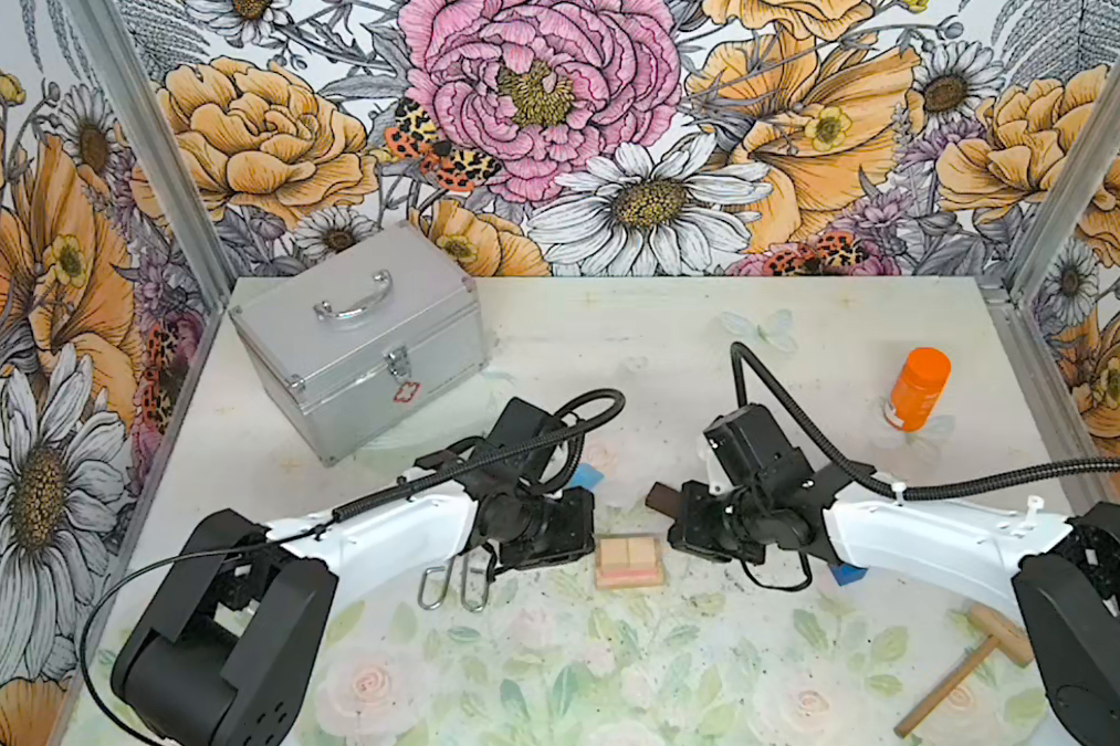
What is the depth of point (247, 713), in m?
0.46
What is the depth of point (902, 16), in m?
0.97
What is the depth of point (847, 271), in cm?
127.0
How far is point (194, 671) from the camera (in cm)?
47.3
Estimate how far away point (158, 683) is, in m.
0.47
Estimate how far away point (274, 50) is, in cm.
98.2
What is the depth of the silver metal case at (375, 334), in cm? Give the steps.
Endpoints: (328, 259), (422, 409)
Physical size ≈ 21.5 cm
Apparent size = √((422 - 328)² + (409 - 259)²) = 177 px
Focal length ≈ 840 px
Distance from the camera = focal length × physical size / apparent size = 840 × 21.5 / 177 = 102.0 cm
